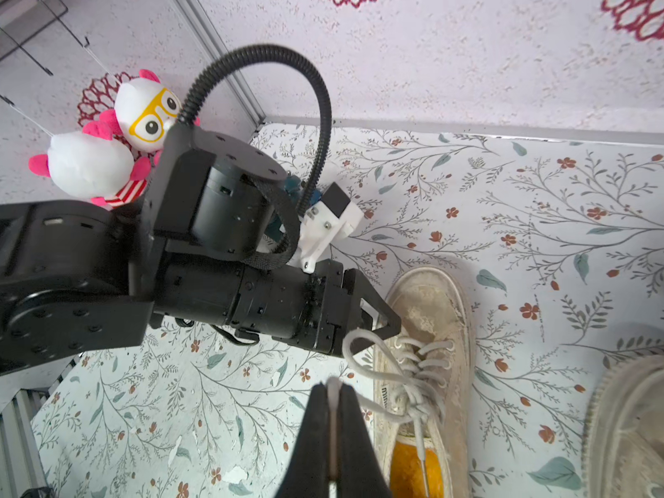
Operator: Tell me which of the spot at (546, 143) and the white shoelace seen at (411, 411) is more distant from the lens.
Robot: The spot at (546, 143).
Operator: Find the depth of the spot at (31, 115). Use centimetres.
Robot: 44.5 centimetres.
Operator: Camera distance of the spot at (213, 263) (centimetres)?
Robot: 17.8 centimetres.
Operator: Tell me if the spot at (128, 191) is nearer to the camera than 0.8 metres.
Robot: Yep.
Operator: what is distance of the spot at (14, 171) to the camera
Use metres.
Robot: 0.449 metres.
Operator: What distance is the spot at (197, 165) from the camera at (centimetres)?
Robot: 12.9 centimetres.
